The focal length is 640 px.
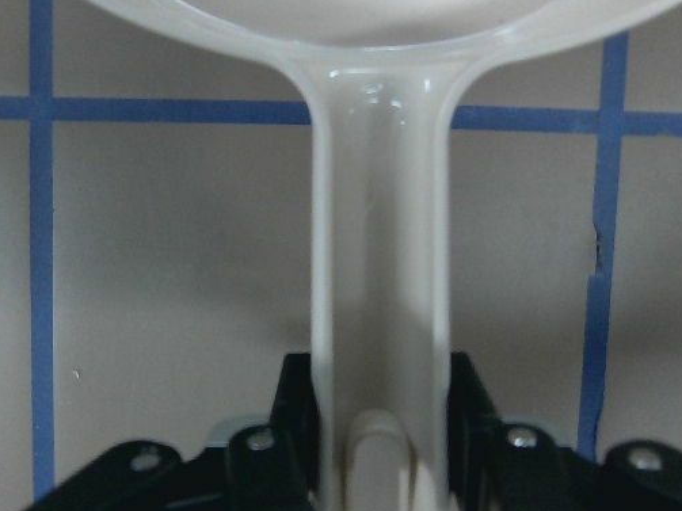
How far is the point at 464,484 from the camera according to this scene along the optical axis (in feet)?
0.411

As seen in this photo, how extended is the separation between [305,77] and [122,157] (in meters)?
0.141

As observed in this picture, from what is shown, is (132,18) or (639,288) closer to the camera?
(132,18)

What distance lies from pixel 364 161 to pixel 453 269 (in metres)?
0.123

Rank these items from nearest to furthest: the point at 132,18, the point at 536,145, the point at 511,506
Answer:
the point at 511,506
the point at 132,18
the point at 536,145

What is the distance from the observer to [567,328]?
0.887 feet

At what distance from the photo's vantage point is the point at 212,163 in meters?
0.265

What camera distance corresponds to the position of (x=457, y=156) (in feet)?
0.864

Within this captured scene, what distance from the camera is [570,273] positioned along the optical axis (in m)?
0.268

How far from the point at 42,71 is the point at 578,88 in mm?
222

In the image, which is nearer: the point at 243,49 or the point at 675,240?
the point at 243,49

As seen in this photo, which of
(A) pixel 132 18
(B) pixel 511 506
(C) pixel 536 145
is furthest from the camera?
(C) pixel 536 145

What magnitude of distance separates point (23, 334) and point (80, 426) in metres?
0.047

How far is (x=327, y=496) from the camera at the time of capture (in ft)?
0.467

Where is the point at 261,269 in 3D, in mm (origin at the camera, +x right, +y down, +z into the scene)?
(-34, 6, 268)

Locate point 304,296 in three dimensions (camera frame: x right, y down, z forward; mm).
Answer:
(-16, 17, 269)

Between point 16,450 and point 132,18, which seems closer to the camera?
point 132,18

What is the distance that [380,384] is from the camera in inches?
5.97

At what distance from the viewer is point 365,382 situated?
5.95 inches

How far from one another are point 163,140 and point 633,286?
20.7cm

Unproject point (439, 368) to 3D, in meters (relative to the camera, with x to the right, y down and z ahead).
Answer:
(0.022, 0.025, 0.142)

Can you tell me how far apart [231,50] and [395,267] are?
7.1 centimetres

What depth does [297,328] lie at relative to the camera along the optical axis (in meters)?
0.271
